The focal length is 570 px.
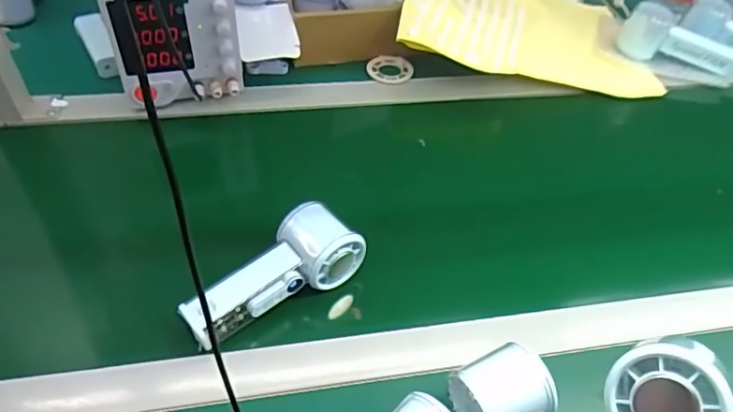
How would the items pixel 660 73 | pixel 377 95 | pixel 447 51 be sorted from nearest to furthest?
pixel 447 51 < pixel 377 95 < pixel 660 73

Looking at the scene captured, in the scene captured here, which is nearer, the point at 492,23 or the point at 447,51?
the point at 447,51

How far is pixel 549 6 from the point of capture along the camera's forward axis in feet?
2.690

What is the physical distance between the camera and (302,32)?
27.65 inches

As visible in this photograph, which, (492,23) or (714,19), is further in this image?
(714,19)

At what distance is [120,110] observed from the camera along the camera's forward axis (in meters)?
0.632

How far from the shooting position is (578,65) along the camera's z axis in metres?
0.732

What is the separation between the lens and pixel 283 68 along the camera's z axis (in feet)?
2.363

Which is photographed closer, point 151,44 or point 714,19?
point 151,44

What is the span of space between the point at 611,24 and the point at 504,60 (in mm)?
289

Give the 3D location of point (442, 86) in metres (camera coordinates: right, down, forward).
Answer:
(0.096, -0.151, 0.717)

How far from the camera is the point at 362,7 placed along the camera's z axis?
690mm

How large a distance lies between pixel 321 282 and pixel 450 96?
1.119 ft

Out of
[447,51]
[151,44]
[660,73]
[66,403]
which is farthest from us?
[660,73]

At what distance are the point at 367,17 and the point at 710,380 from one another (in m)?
0.574

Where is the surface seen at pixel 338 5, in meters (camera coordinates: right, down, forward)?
(-0.036, -0.258, 0.733)

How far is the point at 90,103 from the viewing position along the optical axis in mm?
640

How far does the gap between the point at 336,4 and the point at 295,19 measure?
7.2 cm

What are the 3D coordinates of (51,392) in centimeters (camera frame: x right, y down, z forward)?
(-23.1, 13.7, 41.9)

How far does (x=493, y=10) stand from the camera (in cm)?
75.5

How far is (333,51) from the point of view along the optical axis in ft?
2.397

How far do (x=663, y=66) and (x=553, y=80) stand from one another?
0.224 meters
